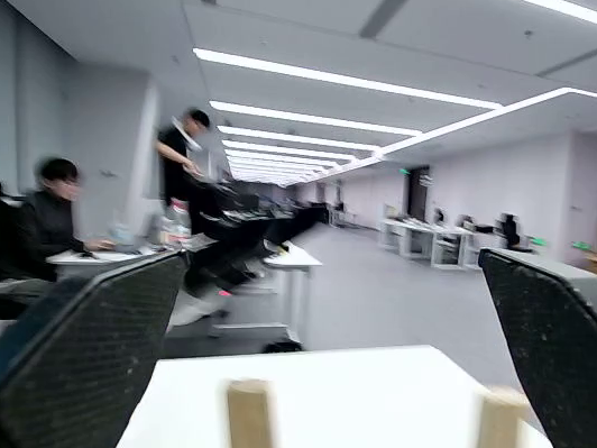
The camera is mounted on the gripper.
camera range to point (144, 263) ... 8.2 centimetres
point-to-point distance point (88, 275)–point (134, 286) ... 0.9 centimetres
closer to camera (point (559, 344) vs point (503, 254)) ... point (559, 344)
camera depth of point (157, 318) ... 8.5 centimetres
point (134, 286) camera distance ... 7.6 centimetres
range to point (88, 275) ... 7.0 centimetres
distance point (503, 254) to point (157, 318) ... 8.8 centimetres
